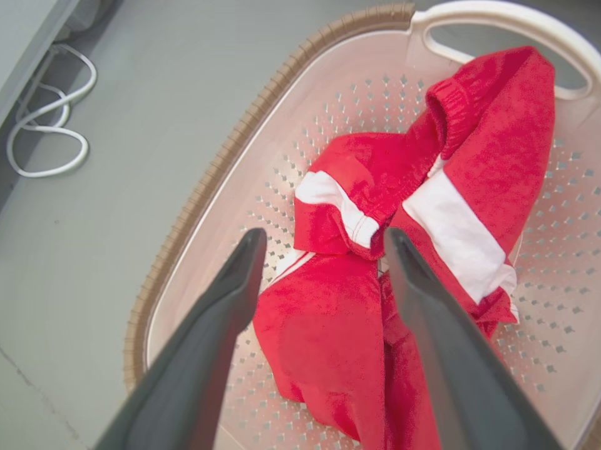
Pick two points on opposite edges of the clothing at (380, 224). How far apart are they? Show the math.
Real size ≈ 18.6 cm
Edges: (294, 195), (513, 270)
Size in the image = √((513 − 294)² + (270 − 195)²) = 231 px
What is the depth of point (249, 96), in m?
0.381
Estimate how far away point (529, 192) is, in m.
0.187
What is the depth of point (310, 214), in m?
0.261
